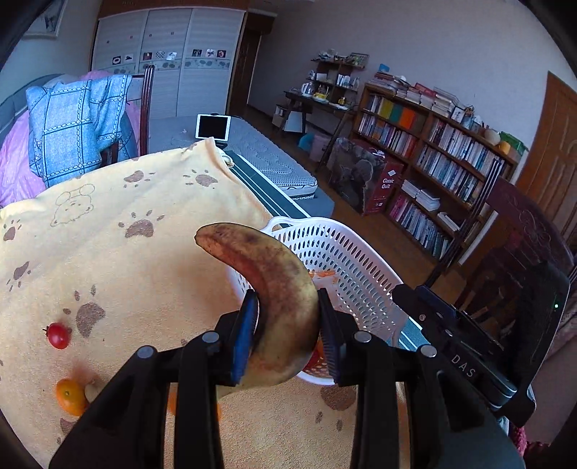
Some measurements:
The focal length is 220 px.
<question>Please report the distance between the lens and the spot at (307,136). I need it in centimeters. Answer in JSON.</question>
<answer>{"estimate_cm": 273.7}</answer>
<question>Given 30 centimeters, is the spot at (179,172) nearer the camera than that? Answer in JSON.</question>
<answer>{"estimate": false}</answer>
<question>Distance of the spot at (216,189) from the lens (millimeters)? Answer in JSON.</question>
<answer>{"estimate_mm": 377}</answer>
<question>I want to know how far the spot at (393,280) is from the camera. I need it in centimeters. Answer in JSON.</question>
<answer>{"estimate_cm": 22.7}</answer>
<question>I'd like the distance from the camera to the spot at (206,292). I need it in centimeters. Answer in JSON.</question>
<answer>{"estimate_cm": 23.6}</answer>
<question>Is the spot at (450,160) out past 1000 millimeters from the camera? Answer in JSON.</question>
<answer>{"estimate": true}</answer>
